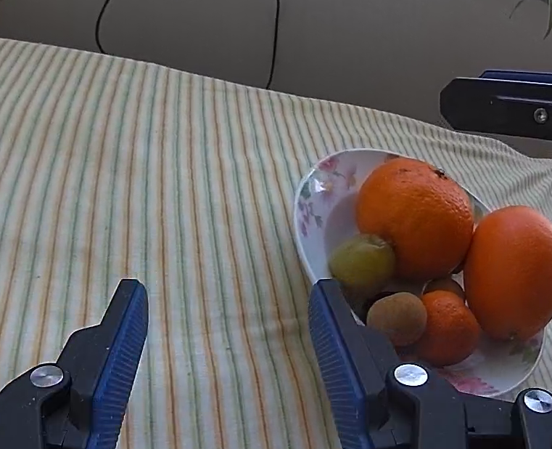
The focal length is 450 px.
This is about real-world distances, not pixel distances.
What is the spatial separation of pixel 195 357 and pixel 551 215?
0.402 metres

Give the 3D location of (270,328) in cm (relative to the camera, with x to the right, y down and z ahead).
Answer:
(-0.2, 5.1, 21.6)

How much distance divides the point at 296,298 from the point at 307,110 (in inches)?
7.47

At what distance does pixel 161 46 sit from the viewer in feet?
1.670

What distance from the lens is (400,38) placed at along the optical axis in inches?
21.87

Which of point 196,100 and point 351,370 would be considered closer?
point 351,370

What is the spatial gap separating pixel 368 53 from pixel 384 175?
0.384 meters

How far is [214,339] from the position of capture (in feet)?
0.659

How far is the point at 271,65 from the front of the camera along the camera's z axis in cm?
56.1

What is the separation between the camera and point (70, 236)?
209 mm

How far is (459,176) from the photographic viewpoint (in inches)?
15.20

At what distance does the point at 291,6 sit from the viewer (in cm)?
50.3

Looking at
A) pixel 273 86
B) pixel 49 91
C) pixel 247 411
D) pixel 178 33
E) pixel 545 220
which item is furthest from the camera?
pixel 273 86

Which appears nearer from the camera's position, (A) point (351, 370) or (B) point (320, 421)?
(A) point (351, 370)

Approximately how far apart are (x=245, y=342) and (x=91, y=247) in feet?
0.293

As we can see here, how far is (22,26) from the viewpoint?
446 millimetres

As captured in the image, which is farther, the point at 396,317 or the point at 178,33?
the point at 178,33

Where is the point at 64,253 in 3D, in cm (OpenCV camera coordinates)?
(-10.3, 1.6, 20.2)

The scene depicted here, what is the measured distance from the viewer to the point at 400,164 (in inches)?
9.80

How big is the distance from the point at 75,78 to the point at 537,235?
31.9 centimetres

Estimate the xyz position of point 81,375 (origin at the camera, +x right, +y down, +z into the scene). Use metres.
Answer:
(-0.038, 0.031, 0.080)

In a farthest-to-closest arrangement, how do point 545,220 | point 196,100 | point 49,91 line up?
1. point 196,100
2. point 49,91
3. point 545,220

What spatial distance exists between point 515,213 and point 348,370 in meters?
0.191
